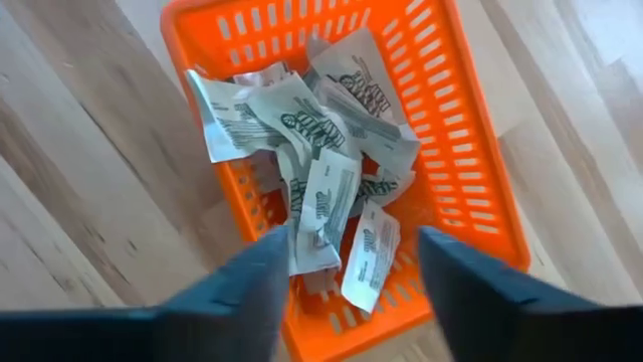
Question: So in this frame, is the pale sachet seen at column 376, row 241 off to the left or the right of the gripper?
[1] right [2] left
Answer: 1

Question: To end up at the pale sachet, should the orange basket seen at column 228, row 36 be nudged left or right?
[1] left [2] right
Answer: 2

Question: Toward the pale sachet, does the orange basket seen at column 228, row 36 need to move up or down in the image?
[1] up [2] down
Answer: 2

